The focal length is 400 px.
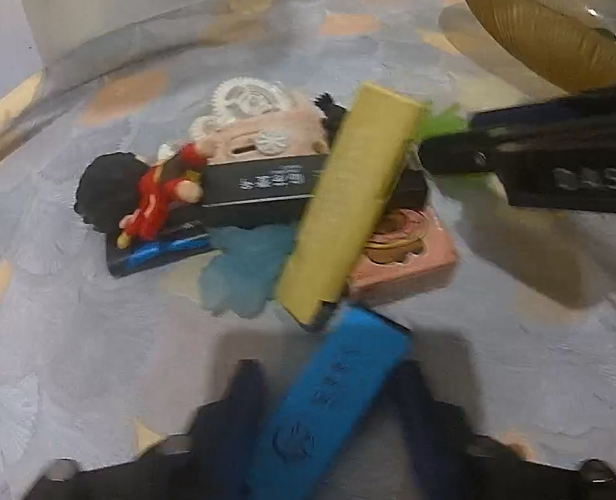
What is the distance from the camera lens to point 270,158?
15.8 centimetres

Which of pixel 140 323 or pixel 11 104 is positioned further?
pixel 11 104

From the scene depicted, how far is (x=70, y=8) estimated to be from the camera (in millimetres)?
168

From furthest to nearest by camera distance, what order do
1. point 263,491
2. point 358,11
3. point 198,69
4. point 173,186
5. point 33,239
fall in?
point 358,11, point 198,69, point 33,239, point 173,186, point 263,491

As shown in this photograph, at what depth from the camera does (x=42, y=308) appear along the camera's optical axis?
0.142m

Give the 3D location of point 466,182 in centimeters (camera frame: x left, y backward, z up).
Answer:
(-7.4, -17.5, 3.2)

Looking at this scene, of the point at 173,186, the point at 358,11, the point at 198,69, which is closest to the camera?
the point at 173,186

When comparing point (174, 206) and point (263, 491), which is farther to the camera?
point (174, 206)

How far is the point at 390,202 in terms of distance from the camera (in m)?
0.137

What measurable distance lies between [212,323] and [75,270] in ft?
0.233

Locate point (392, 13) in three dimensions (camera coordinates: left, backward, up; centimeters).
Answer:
(-7.3, -30.4, 21.3)

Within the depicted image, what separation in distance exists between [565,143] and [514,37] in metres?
0.173

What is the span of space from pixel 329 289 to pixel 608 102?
0.465 feet

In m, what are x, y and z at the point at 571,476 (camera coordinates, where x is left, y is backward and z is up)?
(-0.057, -0.061, -0.049)

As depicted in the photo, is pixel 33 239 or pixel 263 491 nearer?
pixel 263 491

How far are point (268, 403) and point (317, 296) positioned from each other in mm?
38

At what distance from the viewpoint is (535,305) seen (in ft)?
0.447

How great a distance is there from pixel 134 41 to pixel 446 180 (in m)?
0.200

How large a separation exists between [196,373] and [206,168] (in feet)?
0.238

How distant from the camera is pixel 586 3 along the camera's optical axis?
0.261 meters

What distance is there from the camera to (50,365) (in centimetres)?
12.8

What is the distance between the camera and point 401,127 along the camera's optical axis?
3.98 inches

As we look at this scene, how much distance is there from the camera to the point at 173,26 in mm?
220
